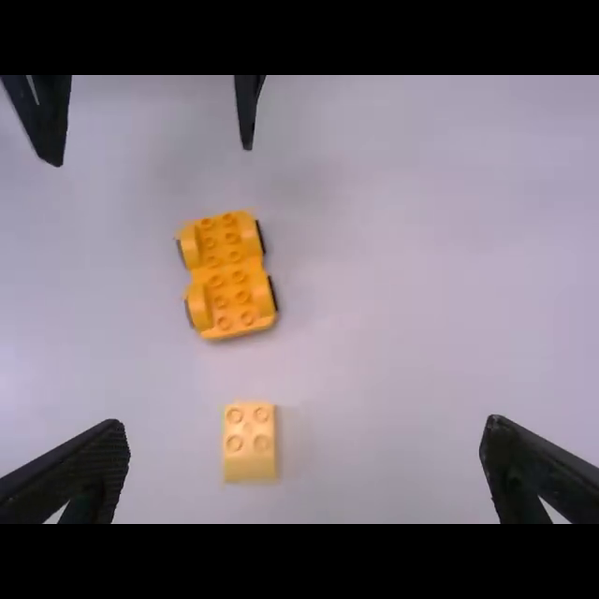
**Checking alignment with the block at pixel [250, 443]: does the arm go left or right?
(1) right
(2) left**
2

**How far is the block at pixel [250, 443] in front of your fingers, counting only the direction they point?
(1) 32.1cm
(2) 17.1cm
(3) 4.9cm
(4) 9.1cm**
4

